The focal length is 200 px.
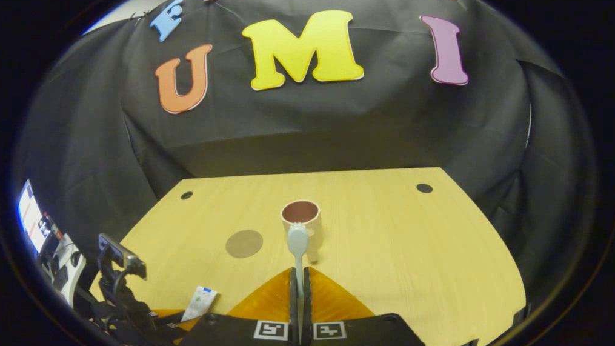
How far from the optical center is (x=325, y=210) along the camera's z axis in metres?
0.497

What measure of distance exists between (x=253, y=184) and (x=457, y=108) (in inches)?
29.88

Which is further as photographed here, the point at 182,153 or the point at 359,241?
the point at 182,153

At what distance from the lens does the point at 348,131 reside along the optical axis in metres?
0.582

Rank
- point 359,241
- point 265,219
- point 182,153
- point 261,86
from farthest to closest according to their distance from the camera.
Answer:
point 182,153
point 261,86
point 265,219
point 359,241

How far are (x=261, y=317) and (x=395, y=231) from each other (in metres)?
0.403

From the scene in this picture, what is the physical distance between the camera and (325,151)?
63.7cm

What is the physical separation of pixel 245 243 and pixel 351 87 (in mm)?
552

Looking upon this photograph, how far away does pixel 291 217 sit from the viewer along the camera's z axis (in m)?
0.391

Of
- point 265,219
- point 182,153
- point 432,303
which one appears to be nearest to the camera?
point 432,303

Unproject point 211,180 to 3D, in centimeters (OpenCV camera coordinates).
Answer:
(-39.1, 3.1, 72.3)

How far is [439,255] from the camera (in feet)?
0.993

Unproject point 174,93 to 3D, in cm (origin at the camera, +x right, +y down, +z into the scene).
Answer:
(-51.8, -37.0, 57.0)

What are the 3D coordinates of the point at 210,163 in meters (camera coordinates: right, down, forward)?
(-0.390, -0.050, 0.711)

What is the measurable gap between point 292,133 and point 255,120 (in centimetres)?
13.2

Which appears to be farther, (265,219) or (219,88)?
(219,88)

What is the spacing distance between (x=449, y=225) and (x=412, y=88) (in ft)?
1.441

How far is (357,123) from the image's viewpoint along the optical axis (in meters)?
0.561

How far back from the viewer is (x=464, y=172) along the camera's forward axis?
0.562m

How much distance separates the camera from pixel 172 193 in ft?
2.181

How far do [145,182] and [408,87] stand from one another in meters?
1.164

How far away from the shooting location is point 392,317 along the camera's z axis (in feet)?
0.191

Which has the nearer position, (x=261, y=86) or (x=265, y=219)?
(x=265, y=219)
